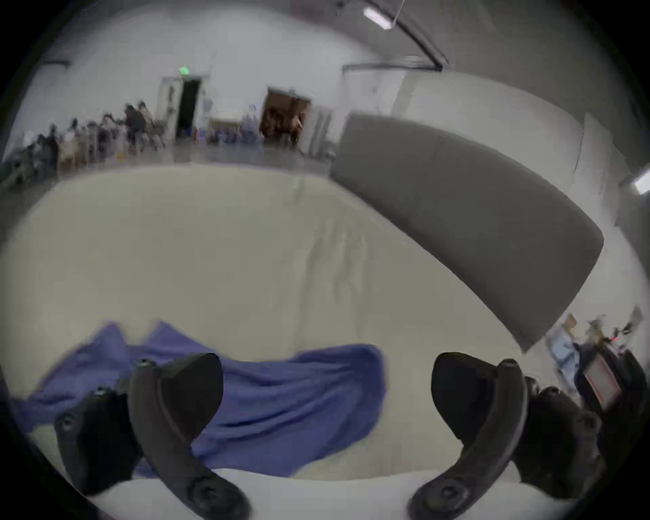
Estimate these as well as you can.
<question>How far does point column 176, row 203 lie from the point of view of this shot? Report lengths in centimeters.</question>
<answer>Approximately 47.8 cm.</answer>
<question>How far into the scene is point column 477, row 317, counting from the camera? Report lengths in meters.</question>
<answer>Approximately 0.463 m.</answer>
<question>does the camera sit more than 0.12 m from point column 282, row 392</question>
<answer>Yes.</answer>
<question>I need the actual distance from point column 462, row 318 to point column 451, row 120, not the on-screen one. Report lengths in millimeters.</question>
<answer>Approximately 7459 mm.</answer>
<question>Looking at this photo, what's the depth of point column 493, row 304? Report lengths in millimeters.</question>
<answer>Approximately 500 mm.</answer>
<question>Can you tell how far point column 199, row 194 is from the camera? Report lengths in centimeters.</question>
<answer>Approximately 56.6 cm.</answer>
